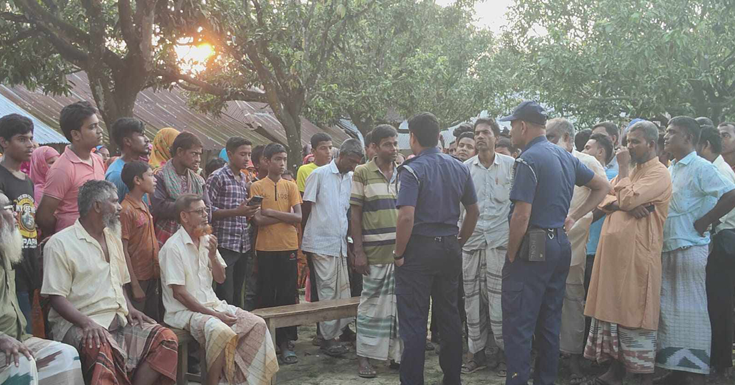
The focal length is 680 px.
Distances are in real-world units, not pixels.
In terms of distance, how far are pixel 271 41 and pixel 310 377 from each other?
8.22 meters

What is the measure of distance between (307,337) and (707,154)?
14.3ft

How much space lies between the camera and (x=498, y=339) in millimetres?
6066

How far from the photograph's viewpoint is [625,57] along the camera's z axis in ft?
39.2

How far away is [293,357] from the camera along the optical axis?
253 inches

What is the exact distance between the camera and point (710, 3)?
11242mm

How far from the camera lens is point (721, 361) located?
18.9 feet

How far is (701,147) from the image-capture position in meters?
5.89

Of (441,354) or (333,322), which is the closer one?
(441,354)

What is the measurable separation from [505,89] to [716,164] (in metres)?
18.7

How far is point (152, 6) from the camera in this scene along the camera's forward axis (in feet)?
29.6

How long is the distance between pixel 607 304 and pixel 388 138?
2.22 meters

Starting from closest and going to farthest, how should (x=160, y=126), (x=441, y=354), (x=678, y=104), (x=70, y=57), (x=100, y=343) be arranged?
(x=100, y=343) < (x=441, y=354) < (x=70, y=57) < (x=678, y=104) < (x=160, y=126)

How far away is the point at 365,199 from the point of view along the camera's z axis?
5910 mm

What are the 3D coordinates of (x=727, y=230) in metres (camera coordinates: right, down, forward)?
(3.03, 0.32, 5.74)

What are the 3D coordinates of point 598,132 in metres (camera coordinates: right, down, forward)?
(2.23, -0.58, 6.62)

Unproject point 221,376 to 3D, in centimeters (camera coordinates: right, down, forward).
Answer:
(-107, 135, 502)

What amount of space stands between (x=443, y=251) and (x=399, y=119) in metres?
27.9

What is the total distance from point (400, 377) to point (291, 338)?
1.95 m

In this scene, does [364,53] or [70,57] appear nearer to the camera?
[70,57]

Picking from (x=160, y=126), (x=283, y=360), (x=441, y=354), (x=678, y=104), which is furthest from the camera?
(x=160, y=126)

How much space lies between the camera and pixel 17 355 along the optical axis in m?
3.76

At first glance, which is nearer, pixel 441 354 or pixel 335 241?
pixel 441 354
